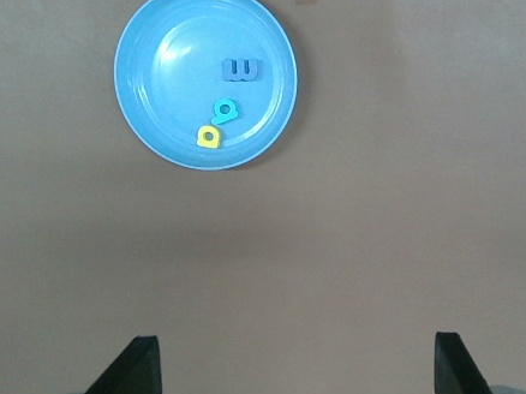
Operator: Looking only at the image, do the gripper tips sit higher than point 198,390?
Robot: Yes.
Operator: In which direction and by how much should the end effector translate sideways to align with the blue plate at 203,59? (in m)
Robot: Just about 0.129 meters left.
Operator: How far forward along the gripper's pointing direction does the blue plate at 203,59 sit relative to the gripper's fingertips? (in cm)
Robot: It's 36.4 centimeters.
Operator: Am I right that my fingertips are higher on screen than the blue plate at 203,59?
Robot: No.
